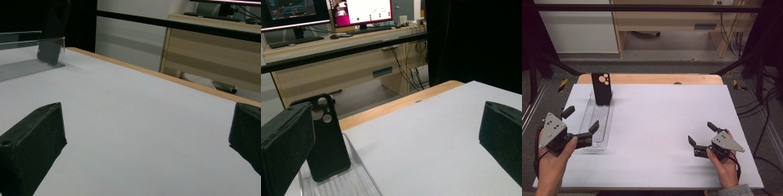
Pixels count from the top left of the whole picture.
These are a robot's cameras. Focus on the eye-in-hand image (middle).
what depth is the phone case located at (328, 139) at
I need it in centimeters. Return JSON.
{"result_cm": 34.6}
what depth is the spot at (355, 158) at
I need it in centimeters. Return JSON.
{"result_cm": 37.4}
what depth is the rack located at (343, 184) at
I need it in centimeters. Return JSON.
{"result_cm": 33.6}
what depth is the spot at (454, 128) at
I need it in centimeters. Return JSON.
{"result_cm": 47.2}
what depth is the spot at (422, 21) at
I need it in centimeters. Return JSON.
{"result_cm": 176.1}
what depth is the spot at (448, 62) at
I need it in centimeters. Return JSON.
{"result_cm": 158.8}
